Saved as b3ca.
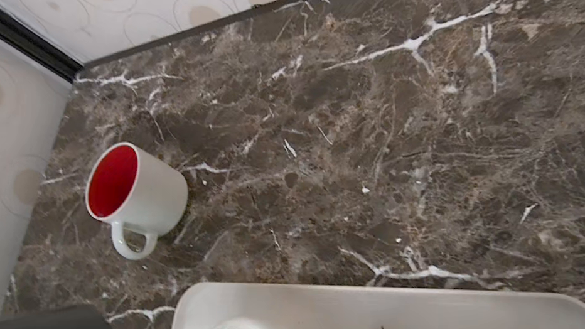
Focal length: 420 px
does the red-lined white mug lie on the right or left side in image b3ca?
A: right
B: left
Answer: B
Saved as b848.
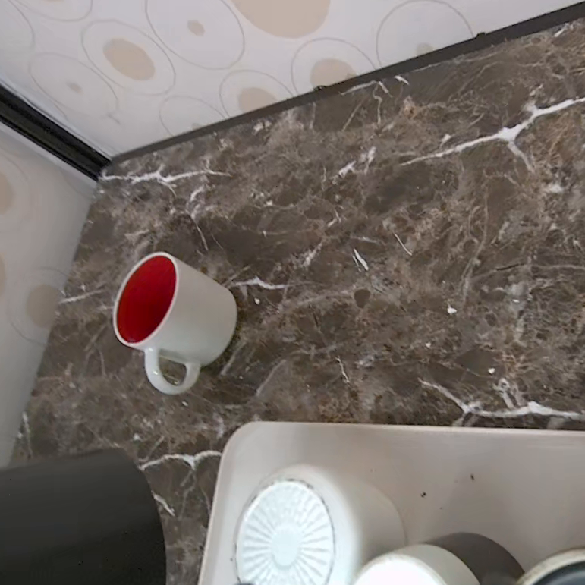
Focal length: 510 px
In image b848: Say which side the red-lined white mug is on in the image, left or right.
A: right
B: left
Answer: B
